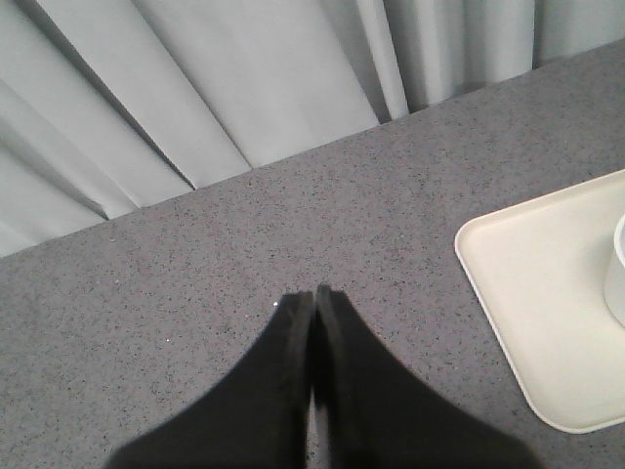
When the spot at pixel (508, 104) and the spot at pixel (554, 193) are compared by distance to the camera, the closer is the spot at pixel (554, 193).
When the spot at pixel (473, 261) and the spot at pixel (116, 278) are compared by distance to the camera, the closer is the spot at pixel (473, 261).
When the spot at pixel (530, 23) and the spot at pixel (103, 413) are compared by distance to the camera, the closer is the spot at pixel (103, 413).
